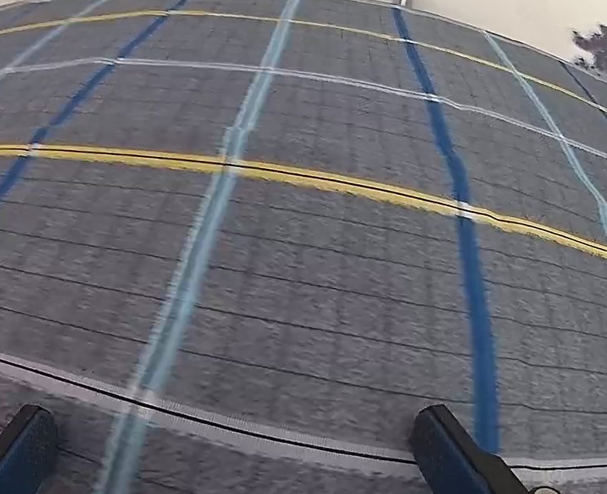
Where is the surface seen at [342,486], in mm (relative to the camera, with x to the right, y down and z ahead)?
(13, 63, 101)

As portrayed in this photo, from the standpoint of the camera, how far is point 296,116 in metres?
0.217

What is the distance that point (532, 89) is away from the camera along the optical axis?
12.18 inches

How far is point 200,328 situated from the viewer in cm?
12.8

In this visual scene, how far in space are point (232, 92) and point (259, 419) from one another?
18.2cm

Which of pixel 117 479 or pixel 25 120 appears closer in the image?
pixel 117 479

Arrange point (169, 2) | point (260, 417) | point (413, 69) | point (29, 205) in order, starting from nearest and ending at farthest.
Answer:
point (260, 417) → point (29, 205) → point (413, 69) → point (169, 2)

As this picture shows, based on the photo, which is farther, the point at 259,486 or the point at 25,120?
the point at 25,120

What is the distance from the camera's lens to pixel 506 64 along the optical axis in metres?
0.340

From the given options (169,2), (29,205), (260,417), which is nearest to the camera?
(260,417)

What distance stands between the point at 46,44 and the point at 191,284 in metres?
0.295

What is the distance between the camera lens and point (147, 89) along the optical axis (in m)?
0.226

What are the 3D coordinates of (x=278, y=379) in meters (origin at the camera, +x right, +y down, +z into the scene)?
(-0.007, 0.039, 0.120)

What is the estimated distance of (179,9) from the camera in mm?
338

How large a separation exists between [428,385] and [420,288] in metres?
0.038

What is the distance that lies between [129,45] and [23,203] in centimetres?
17.9

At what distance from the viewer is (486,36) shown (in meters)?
0.395

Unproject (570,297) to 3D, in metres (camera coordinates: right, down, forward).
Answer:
(0.118, 0.018, 0.158)

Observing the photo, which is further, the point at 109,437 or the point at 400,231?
the point at 400,231

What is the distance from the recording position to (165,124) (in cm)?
20.2

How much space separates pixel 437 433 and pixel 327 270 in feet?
0.230

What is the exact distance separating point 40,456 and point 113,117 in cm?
17.6

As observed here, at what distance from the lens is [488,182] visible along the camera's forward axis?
0.658 feet
